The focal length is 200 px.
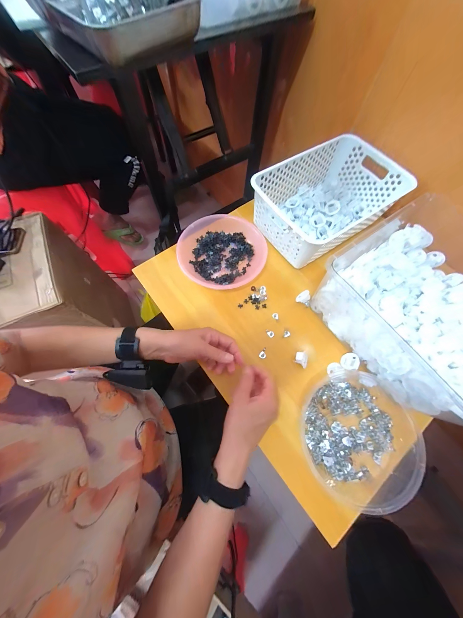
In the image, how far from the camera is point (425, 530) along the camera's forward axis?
0.679m

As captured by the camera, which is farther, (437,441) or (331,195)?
(437,441)

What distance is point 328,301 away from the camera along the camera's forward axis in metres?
0.369

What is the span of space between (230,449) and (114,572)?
150 mm

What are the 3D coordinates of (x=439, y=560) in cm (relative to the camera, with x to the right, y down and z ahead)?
(61.6, 74.4, 60.5)

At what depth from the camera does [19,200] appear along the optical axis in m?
0.582

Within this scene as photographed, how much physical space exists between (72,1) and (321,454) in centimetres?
84.4

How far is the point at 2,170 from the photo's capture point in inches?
20.02

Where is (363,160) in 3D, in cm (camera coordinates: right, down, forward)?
(31.3, -35.1, 48.4)

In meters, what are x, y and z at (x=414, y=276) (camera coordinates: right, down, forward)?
(0.369, -0.066, 0.414)

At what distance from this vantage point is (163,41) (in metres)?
0.317

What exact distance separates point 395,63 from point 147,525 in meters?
0.883

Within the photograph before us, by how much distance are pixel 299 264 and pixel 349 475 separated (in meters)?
0.388

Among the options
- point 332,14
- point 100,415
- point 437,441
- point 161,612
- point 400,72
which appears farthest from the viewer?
point 437,441

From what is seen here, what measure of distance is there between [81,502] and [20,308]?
432mm

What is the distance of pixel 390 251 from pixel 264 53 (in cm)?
51.0

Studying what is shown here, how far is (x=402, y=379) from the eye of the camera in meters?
0.331

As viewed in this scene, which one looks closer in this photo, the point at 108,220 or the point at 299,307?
the point at 299,307

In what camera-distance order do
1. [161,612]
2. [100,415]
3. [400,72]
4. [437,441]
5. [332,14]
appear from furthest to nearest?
[437,441]
[332,14]
[400,72]
[100,415]
[161,612]

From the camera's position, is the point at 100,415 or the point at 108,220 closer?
the point at 100,415

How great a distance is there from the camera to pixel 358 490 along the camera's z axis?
318 mm

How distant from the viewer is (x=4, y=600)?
0.455ft

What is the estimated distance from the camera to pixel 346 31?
431 mm
